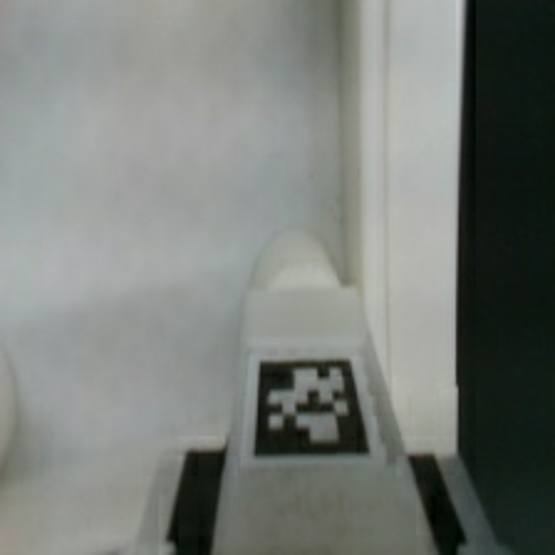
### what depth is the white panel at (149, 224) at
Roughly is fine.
Along the camera's viewing axis, the white panel at (149, 224) is 13 cm out.

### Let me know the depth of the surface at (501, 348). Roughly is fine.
The range from the camera to the surface at (501, 348) is 15 cm.

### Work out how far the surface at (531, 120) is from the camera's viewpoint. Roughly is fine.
From where the picture was taken, the surface at (531, 120) is about 14 cm away.

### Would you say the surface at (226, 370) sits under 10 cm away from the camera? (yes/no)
no

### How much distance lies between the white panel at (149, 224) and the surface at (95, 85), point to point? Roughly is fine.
Taking depth into account, the white panel at (149, 224) and the surface at (95, 85) are 3 cm apart.

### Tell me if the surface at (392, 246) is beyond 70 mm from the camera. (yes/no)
yes

